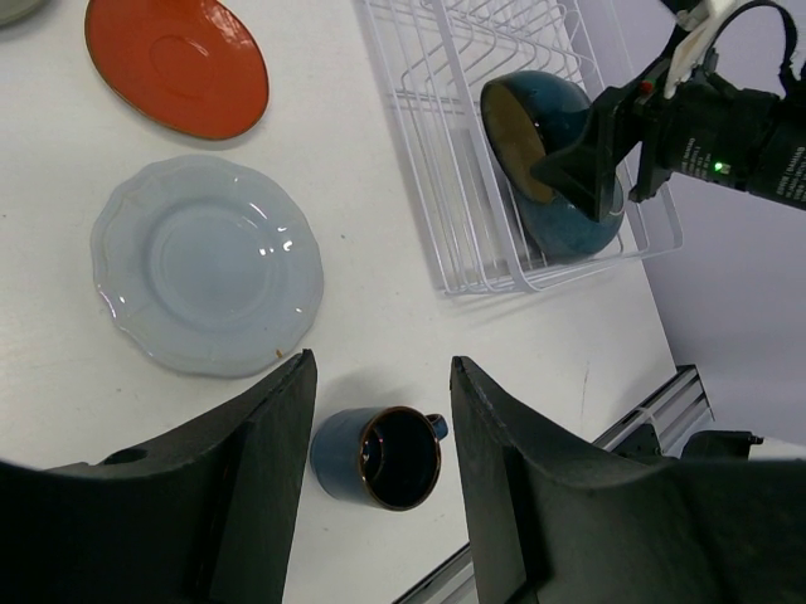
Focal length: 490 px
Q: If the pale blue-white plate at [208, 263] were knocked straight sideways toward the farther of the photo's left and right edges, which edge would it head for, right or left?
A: Right
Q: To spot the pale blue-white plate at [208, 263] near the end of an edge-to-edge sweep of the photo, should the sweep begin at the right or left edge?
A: Right
